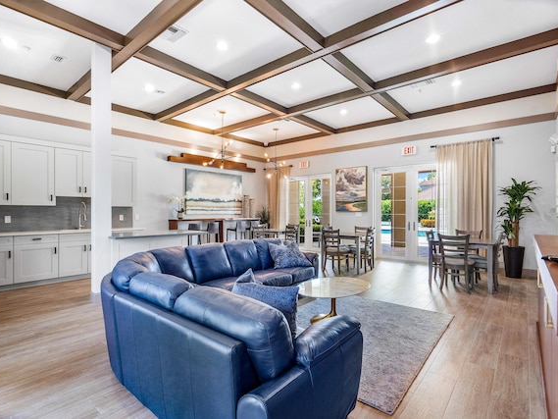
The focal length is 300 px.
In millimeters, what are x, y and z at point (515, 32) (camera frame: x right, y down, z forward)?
(3093, -2318, 4054)

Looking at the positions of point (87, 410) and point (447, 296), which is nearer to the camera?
point (87, 410)

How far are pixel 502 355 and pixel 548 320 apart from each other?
1694 millimetres

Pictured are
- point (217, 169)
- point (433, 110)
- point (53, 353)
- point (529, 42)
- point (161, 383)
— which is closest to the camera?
point (161, 383)

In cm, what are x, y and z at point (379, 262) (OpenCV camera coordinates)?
(242, 128, 737)

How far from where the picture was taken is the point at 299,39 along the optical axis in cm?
381

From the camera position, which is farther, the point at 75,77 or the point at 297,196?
the point at 297,196

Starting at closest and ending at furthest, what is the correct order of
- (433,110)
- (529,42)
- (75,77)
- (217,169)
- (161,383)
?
(161,383) < (529,42) < (75,77) < (433,110) < (217,169)

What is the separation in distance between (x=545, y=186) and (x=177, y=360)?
23.4 feet

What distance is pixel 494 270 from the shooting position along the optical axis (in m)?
4.86

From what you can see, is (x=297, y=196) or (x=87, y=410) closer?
(x=87, y=410)

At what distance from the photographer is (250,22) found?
3693mm

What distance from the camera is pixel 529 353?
2.82 meters

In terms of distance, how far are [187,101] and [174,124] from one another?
4.84 ft

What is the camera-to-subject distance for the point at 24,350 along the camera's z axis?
107 inches

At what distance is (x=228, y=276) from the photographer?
3.90 meters

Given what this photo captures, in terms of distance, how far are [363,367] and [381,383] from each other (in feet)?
0.73

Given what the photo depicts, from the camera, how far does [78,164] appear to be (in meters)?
5.61

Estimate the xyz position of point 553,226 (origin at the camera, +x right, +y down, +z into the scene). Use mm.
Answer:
(5085, 309, 5763)

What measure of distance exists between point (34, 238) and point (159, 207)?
2.72 metres

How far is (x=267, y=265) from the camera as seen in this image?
443 cm

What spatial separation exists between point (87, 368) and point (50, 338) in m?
0.92

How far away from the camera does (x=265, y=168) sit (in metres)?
10.2
